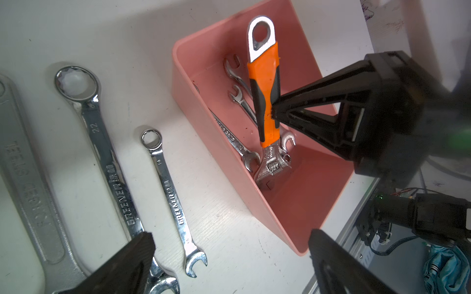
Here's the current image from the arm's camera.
How far does the storage box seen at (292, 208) sit to either side of the jaws (cm)? Digits only. Positive means right.

+8.1

how much left or right till im lined up with the smaller wrench seen at (249, 155)
Measure in cm. Digits only. Count right as positive.

+2.4

how far forward must the claw go to be level with the smaller wrench seen at (249, 155)
Measure in cm. Digits only.

14.7

Advance the TCP 20 cm along its approach direction: would it remain short of the storage box? True or false?

false

